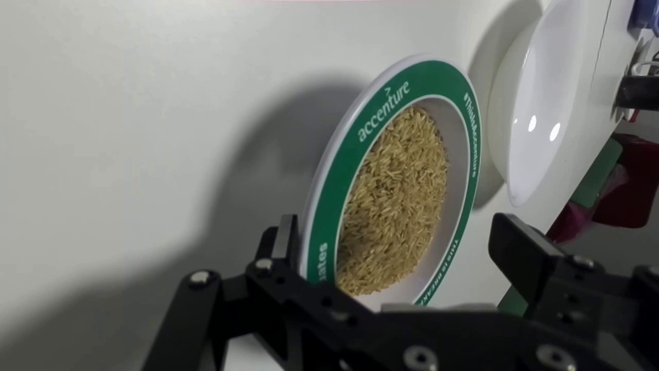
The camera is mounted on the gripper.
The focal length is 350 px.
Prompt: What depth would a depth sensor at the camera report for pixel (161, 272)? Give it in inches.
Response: 5.8

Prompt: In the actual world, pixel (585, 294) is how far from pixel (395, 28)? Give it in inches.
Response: 7.1

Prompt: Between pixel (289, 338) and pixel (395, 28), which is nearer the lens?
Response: pixel (289, 338)

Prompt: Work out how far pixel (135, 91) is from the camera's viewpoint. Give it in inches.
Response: 4.9

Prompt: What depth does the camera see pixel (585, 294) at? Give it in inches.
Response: 3.6

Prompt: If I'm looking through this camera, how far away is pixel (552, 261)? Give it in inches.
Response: 4.6

